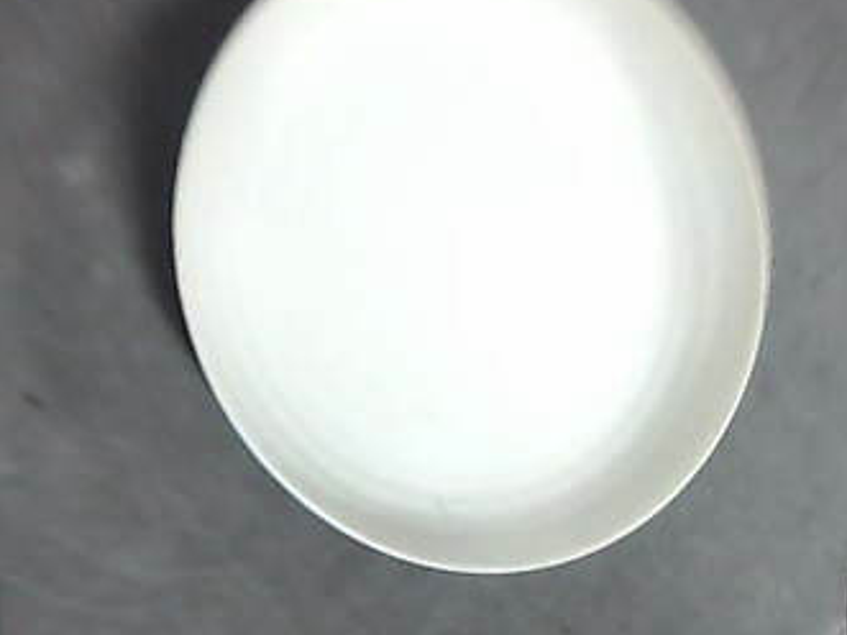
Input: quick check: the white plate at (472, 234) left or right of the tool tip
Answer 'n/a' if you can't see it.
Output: right
